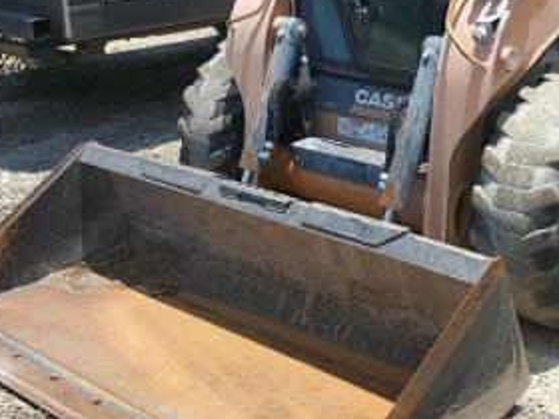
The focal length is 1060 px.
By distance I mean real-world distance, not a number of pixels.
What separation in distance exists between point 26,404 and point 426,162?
1.66 m

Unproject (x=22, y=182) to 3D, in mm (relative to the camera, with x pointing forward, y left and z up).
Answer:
(6420, 1483, 166)

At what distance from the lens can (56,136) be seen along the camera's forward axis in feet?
24.5

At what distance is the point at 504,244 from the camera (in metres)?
3.64

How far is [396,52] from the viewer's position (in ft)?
14.5

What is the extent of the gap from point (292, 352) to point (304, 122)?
1.14 meters

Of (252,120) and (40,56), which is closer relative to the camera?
(252,120)

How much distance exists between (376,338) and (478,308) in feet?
2.16

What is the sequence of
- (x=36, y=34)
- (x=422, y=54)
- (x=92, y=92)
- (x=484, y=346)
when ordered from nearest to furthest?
(x=484, y=346) < (x=422, y=54) < (x=36, y=34) < (x=92, y=92)

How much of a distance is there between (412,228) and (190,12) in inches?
143

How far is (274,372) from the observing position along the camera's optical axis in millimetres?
3796

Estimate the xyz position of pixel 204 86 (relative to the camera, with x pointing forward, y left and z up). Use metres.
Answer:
(4.87, 0.34, 0.56)

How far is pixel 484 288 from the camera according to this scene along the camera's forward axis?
3130 millimetres

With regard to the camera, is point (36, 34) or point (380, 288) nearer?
point (380, 288)

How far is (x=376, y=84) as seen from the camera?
4.42m

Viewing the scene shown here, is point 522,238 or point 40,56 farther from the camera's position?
point 40,56

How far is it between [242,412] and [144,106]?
193 inches

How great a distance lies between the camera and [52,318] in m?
4.32

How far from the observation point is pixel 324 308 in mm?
3883

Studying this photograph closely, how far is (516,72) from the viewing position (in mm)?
3895

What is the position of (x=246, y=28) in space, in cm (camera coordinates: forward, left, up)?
(468, 15, 80)

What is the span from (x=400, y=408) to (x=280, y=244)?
1.08 m

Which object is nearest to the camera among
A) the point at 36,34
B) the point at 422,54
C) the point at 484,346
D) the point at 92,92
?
the point at 484,346
